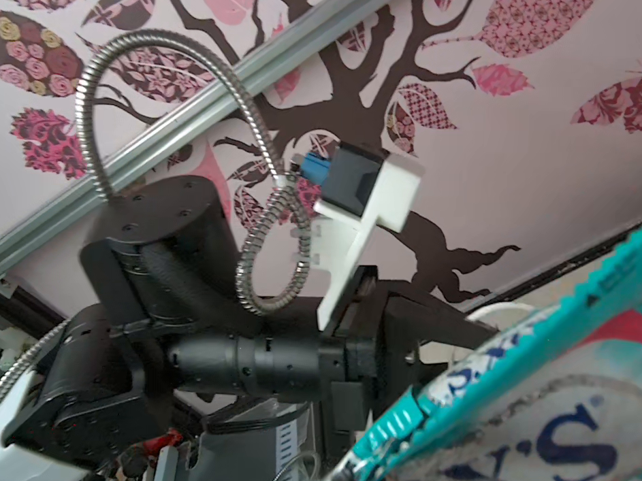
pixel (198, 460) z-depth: 79.7 cm.
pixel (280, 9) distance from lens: 47.4 cm.
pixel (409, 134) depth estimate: 56.5 cm.
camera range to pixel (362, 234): 23.5 cm.
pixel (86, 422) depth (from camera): 26.9 cm.
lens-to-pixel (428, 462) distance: 9.0 cm.
